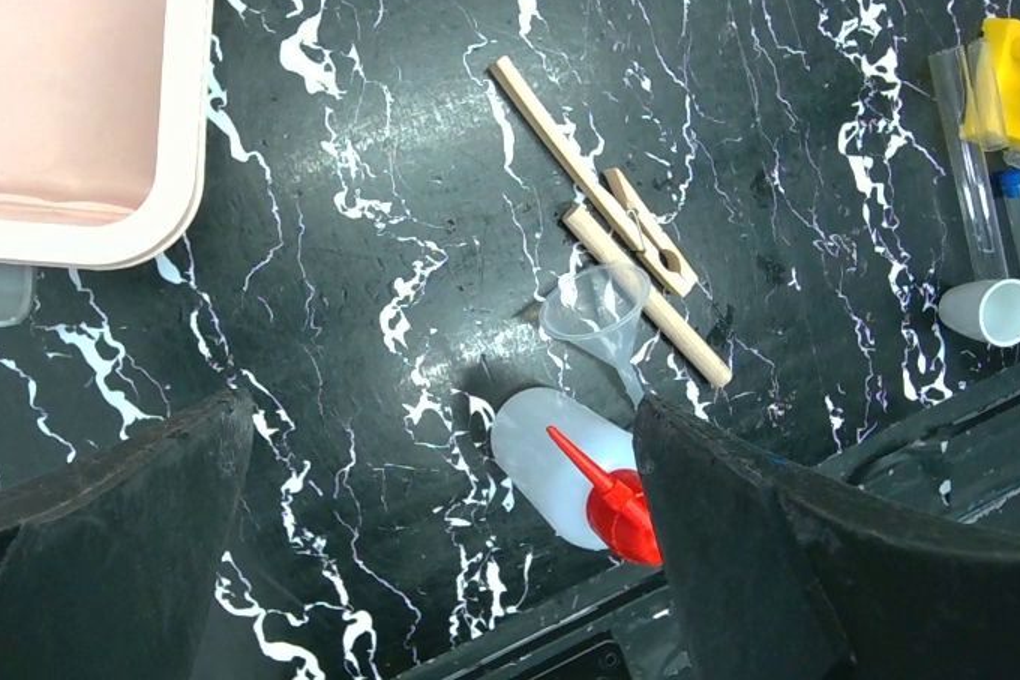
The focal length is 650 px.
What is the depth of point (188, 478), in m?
0.113
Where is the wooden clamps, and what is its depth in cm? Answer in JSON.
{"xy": [614, 222], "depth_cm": 38.1}
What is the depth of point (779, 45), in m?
0.401
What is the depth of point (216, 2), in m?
0.328
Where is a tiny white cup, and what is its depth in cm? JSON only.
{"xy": [989, 309], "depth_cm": 42.3}
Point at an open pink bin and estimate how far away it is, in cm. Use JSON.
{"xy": [6, 95], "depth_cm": 31.0}
